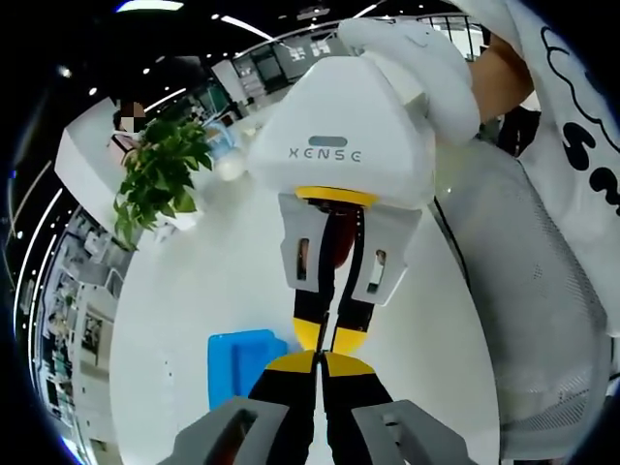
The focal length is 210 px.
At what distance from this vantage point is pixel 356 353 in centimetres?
25.4

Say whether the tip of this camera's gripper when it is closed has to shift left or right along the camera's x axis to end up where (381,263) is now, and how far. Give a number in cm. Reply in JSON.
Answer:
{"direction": "right", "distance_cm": 3.6}

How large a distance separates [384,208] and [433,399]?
254 mm

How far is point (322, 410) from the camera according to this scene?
221 mm

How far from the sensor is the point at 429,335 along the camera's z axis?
23.2cm

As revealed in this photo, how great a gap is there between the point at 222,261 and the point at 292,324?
241mm

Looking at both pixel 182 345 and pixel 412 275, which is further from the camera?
pixel 182 345

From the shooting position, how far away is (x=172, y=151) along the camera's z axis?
36.8cm

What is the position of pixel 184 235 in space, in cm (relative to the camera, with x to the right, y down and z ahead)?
(-44.7, -4.9, 56.5)

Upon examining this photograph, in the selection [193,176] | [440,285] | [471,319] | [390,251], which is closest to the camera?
[390,251]

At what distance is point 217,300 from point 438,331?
40.3cm

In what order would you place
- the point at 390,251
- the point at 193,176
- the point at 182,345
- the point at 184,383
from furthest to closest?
1. the point at 193,176
2. the point at 182,345
3. the point at 184,383
4. the point at 390,251

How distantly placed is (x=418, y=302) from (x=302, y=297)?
0.193m

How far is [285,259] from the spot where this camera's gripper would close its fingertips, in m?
0.066

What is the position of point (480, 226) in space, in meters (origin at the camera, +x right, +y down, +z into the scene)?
(0.271, -0.042, 0.270)

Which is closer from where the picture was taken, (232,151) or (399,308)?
(399,308)

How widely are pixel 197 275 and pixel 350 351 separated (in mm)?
442

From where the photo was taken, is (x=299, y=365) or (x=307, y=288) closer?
(x=299, y=365)

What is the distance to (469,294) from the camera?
0.238 metres

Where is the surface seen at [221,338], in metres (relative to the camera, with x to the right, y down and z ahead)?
(-0.163, 0.144, 0.287)

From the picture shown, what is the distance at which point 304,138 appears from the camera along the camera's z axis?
60 millimetres

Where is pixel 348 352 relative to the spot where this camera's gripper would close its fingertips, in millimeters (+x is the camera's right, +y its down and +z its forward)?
(19, 24, 36)

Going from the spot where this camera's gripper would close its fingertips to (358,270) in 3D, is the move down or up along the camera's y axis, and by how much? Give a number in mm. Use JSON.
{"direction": "up", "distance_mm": 45}

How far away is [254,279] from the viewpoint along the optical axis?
1.236 feet

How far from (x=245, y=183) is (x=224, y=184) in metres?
0.122

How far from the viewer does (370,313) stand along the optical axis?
0.461ft

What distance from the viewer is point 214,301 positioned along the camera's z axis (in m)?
0.381
